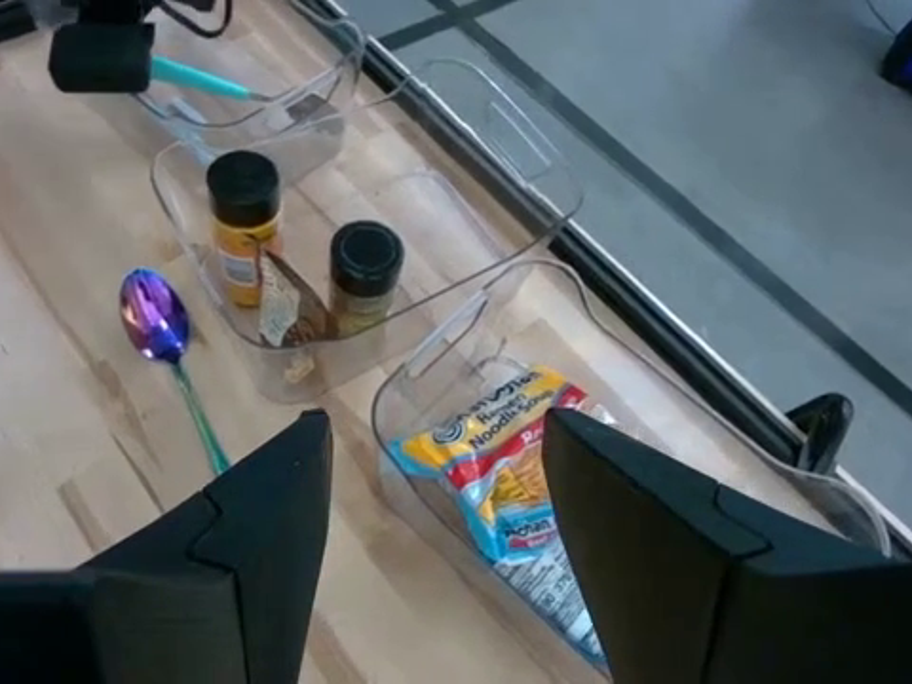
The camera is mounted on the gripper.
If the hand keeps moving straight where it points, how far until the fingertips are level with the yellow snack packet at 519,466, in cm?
21.6 cm
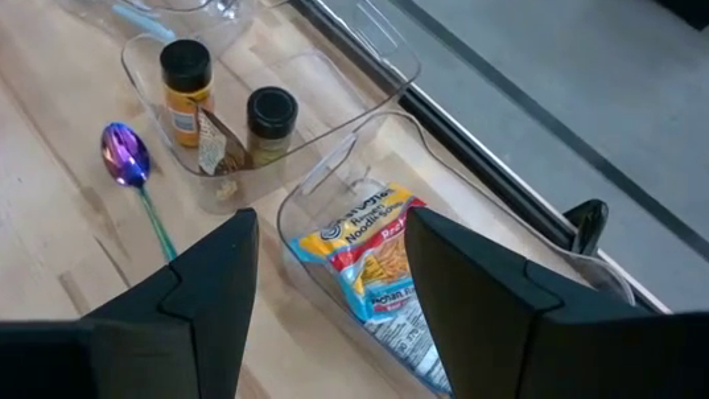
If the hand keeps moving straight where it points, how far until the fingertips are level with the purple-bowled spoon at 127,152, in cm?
30.1 cm
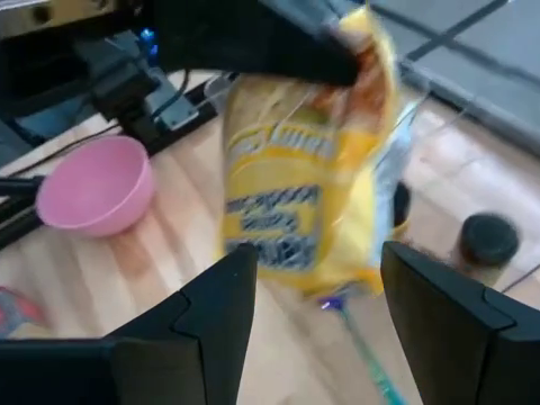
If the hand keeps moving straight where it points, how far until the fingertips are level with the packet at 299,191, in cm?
4.5 cm
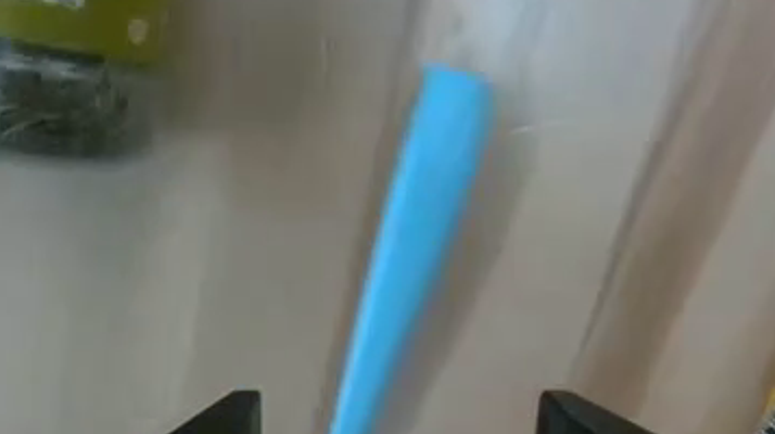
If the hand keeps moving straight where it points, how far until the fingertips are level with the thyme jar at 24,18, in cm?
0.7 cm
